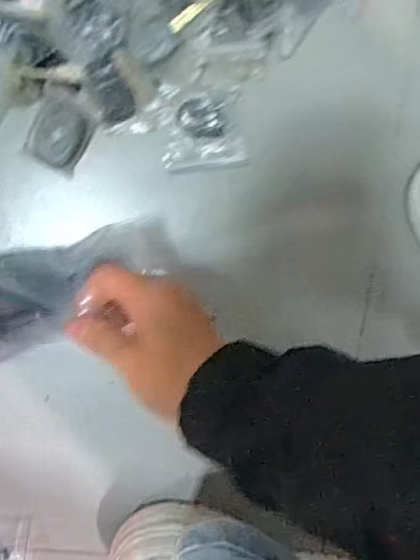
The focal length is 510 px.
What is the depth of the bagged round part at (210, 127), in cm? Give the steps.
Edges: (162, 156), (247, 155)
True span: about 7.2 cm
Span in the image = sqrt((247 - 162)^2 + (156 - 155)^2) = 85 px
Depth = focal length * true span / span in the image = 510 * 7.2 / 85 = 43.2 cm
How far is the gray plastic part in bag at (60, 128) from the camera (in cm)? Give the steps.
Edges: (75, 89), (47, 166)
True span: about 6.8 cm
Span in the image = sqrt((75 - 47)^2 + (166 - 89)^2) = 82 px
Depth = focal length * true span / span in the image = 510 * 6.8 / 82 = 42.3 cm
